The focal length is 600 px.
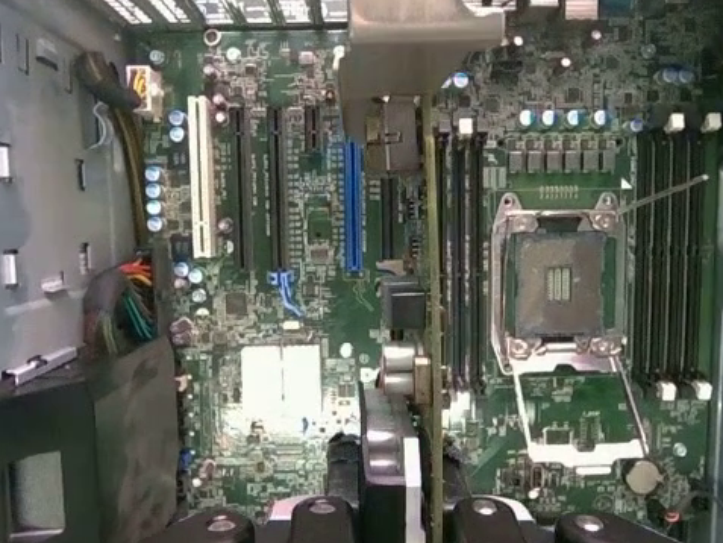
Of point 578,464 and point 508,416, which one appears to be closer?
point 578,464

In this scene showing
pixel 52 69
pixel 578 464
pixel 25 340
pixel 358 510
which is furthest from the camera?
pixel 578 464

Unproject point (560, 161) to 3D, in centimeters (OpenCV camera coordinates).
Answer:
(11.0, -6.1, 33.0)

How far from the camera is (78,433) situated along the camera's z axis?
219 mm

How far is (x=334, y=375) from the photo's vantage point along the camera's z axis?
0.339 metres

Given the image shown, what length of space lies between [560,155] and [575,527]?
0.264 meters

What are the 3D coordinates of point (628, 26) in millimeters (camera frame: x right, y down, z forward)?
(147, -135, 328)

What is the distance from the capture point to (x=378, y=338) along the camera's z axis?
0.339m

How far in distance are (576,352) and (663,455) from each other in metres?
0.086

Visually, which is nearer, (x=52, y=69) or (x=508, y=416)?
(x=52, y=69)

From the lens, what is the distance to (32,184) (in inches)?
9.14

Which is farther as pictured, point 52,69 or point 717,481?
point 717,481

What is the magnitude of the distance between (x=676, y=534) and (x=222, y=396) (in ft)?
0.944

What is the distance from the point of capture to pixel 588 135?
332 mm

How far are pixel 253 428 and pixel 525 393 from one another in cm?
15.7

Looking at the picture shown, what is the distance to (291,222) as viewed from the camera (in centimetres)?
33.4

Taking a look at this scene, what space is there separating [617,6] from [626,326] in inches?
6.95

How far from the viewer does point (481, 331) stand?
33.8 cm

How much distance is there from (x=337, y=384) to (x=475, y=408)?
0.080 m

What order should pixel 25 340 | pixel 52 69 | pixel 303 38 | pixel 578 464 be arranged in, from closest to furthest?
pixel 25 340 → pixel 52 69 → pixel 578 464 → pixel 303 38

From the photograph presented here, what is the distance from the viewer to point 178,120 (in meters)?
0.322

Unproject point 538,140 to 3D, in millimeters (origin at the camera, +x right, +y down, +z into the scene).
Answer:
(99, -73, 332)

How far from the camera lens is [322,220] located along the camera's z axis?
334mm
